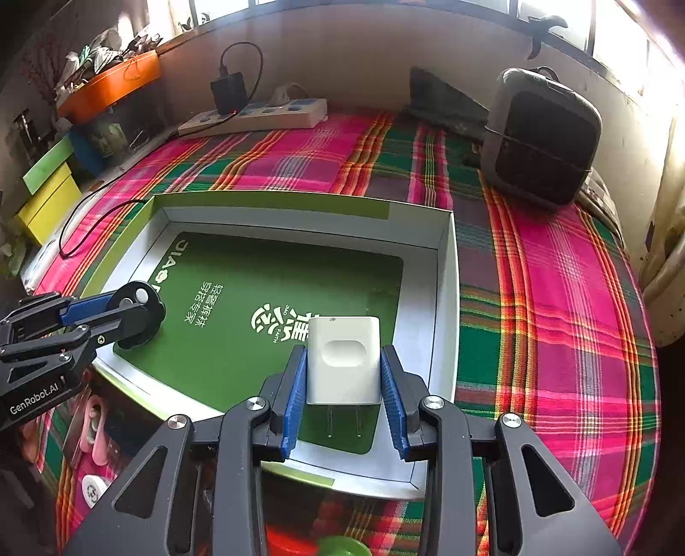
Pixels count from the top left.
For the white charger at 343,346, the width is 3.0 centimetres.
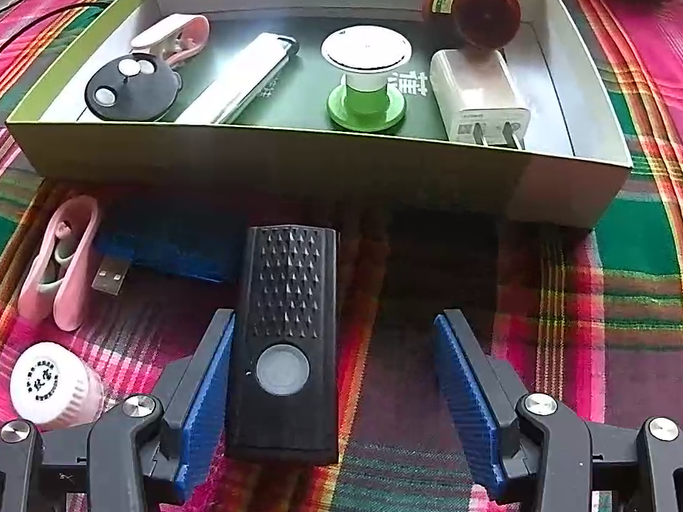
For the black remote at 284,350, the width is 2.5 centimetres.
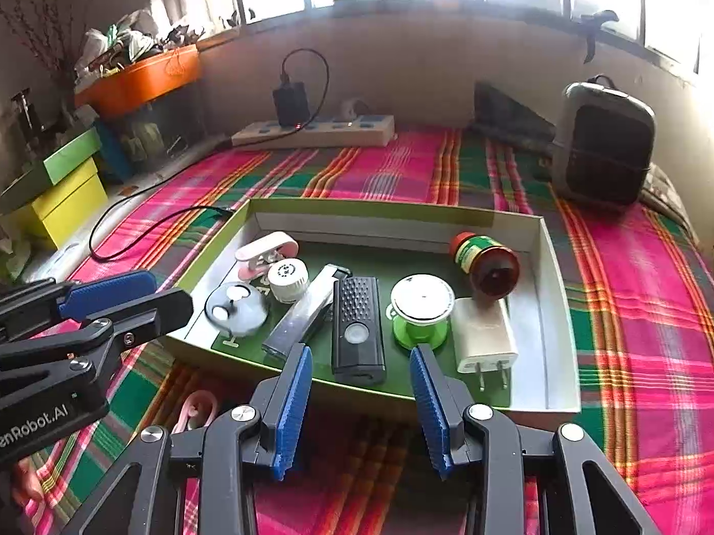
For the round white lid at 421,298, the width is 3.4 centimetres.
